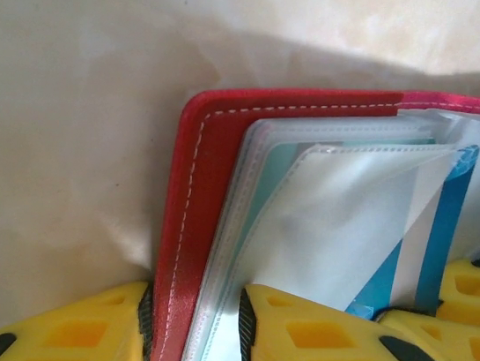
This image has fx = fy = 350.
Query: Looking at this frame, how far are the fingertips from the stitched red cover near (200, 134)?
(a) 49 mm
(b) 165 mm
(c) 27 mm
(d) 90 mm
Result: (a) 49 mm
